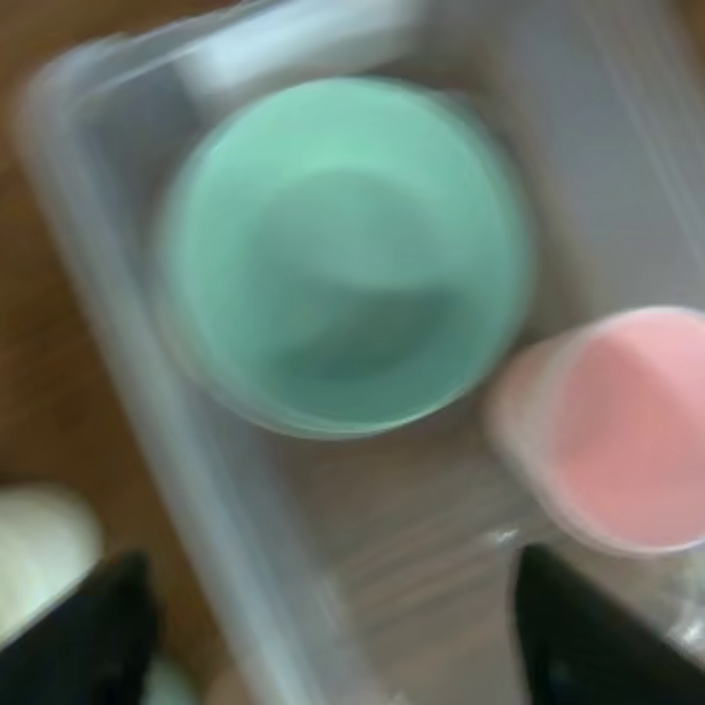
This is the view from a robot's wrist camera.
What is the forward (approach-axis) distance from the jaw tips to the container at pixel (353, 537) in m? 0.150 metres.
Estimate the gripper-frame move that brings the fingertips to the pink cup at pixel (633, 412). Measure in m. 0.091 metres to the right / 0.030 metres down / 0.098 metres forward.
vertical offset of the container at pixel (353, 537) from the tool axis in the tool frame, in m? 0.128 metres down.
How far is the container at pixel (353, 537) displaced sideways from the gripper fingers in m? 0.005 metres to the right.
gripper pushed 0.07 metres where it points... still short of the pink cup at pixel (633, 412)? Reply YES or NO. YES.
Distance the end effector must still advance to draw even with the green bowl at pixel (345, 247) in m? 0.186 metres.
